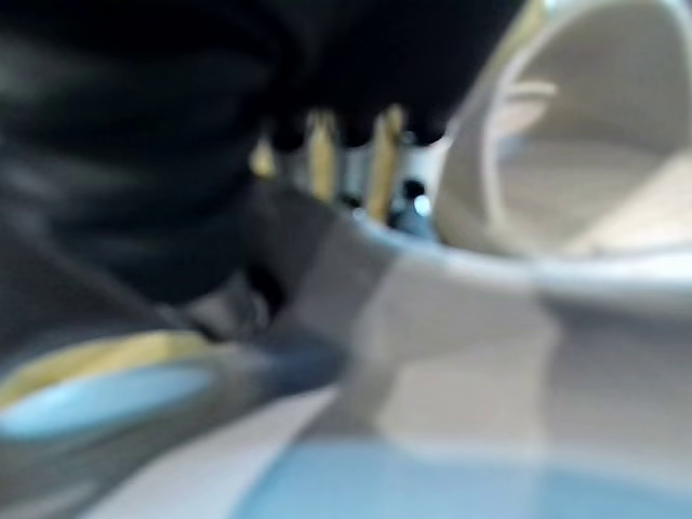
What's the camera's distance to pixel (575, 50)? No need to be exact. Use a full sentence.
The estimated depth of pixel (575, 50) from the camera is 0.17 metres.

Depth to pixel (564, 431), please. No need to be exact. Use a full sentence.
Relative to the camera, pixel (564, 431) sits at a depth of 0.09 metres.

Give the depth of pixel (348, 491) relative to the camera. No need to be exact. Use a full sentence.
The distance between the lens and pixel (348, 491) is 0.08 metres.

